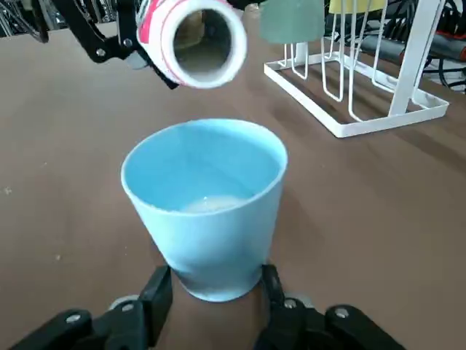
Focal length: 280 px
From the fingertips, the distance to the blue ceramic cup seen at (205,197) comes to 4.6 centimetres.
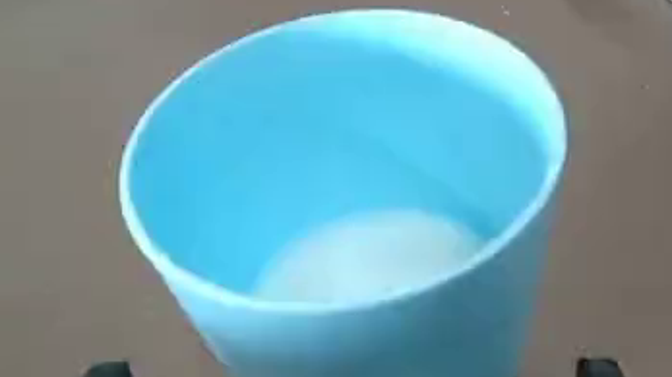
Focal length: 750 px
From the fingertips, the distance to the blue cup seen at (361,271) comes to 2.1 centimetres.
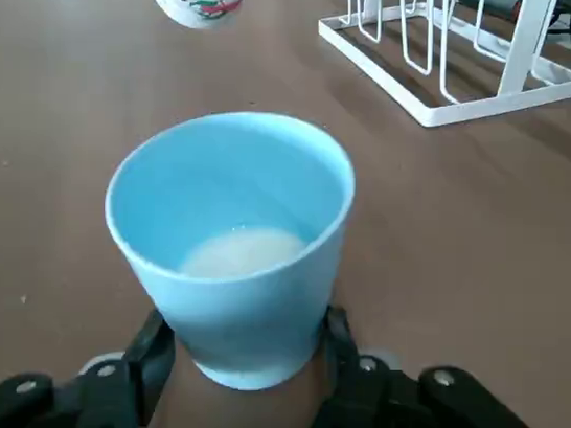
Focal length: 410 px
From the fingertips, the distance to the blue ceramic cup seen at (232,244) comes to 3.1 centimetres.
